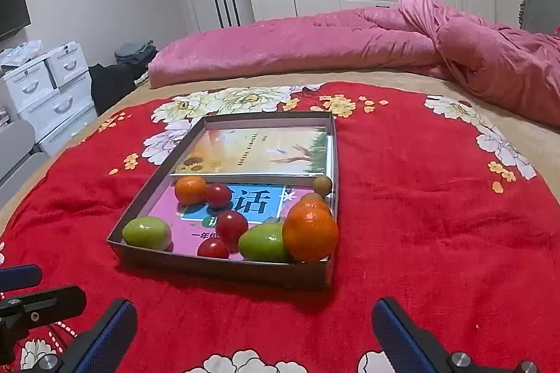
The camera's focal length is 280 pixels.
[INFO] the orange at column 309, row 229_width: 4.1 cm.
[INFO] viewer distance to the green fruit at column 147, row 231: 26.5 cm.
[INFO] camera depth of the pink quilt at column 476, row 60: 40.7 cm.
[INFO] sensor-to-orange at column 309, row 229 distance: 19.7 cm.
